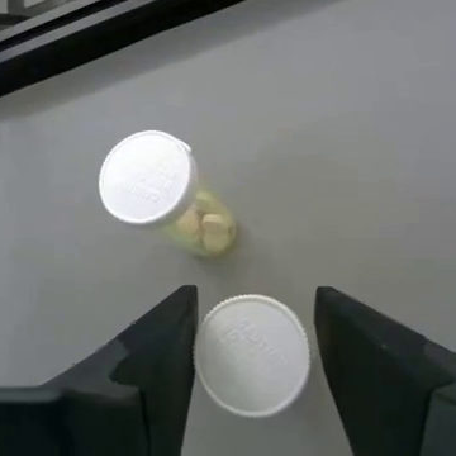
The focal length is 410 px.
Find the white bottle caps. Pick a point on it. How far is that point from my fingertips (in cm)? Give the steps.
Where the fingertips would meet: at (258, 303), depth ≈ 11.0 cm
White bottle caps: at (252, 355), depth ≈ 9.0 cm
Forward = object depth − fingertip depth = 9.0 − 11.0 = -2.0 cm
Right of the fingertips ≈ -0.3 cm
Down from the fingertips ≈ 0.8 cm
Distance = √(forward² + right² + down²) = √((-2.0)² + (-0.3)² + 0.8²) = 2.2 cm
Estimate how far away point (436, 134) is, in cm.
14.9
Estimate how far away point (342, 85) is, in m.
0.163
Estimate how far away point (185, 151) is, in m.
0.107
